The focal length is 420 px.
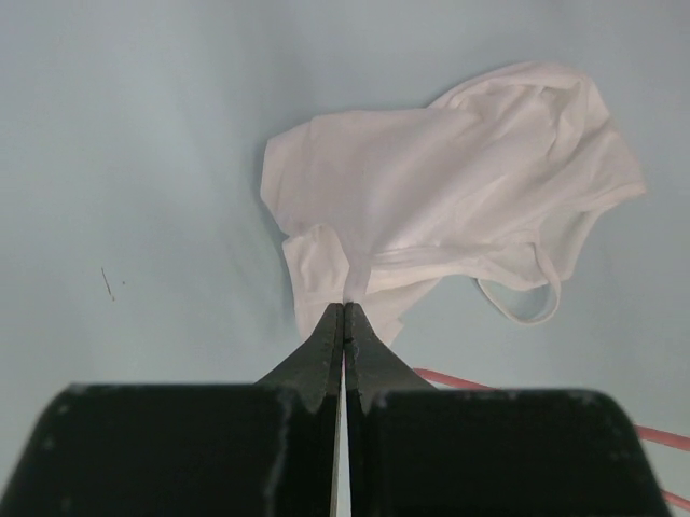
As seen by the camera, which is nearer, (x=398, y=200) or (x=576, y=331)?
(x=398, y=200)

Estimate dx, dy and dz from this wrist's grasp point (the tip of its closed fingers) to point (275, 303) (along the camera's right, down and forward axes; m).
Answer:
(-0.052, 0.013, 0.163)

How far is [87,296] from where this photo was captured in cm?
30.6

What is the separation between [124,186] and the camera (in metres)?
0.305

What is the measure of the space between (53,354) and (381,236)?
0.835 ft

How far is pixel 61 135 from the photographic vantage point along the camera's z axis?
0.302 meters

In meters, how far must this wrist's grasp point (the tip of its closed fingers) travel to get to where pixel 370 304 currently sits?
0.157

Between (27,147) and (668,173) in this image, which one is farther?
(668,173)

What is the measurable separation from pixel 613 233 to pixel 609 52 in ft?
0.454

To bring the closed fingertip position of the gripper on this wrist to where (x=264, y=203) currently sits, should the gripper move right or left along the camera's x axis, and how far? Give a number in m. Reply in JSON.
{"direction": "left", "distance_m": 0.060}

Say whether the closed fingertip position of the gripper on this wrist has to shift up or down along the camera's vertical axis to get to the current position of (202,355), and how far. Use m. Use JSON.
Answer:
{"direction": "down", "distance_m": 0.052}

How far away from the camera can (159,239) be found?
12.08 inches

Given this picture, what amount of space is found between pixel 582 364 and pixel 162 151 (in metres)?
0.356

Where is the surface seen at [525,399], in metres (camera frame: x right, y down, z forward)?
(0.014, 0.011, 0.034)

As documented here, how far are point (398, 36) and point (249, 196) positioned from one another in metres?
0.162

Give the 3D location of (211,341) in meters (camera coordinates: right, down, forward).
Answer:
(-0.101, 0.059, 0.311)

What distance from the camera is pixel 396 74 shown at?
31.1 centimetres

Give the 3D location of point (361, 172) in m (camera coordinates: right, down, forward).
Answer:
(0.009, -0.065, 0.308)

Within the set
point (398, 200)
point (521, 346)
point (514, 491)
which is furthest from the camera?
point (521, 346)

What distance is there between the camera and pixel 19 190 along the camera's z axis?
0.302 m

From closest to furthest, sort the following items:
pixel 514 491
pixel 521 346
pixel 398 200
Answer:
1. pixel 514 491
2. pixel 398 200
3. pixel 521 346

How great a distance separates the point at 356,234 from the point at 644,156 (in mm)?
232

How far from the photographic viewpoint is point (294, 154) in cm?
31.0

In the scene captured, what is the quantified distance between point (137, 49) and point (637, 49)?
1.230ft

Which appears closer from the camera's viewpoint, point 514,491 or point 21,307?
point 514,491

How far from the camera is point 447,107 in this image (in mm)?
313

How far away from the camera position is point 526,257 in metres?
0.313
